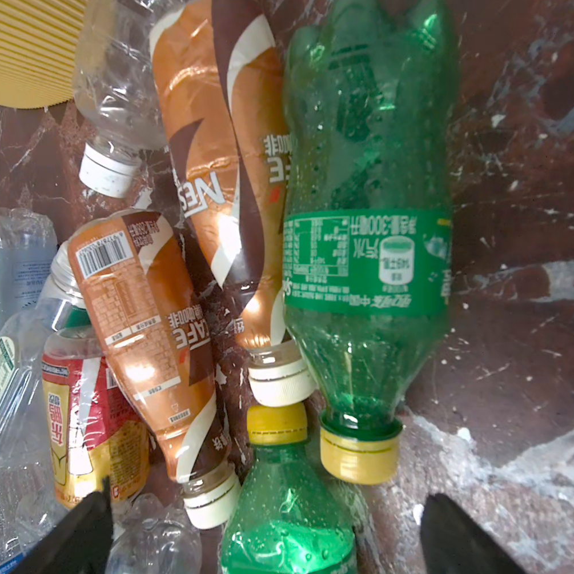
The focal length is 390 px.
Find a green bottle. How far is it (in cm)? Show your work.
Location: (372, 71)
Edges: (284, 231), (450, 238)
Size in the image = sqrt((450 - 284)**2 + (238 - 231)**2) = 166 px
Real size ~ 5.5 cm
Depth = focal length * real size / size in the image = 390 * 5.5 / 166 = 12.9 cm
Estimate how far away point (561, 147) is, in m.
0.139
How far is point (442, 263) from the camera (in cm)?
12.8
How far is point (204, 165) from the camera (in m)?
0.159
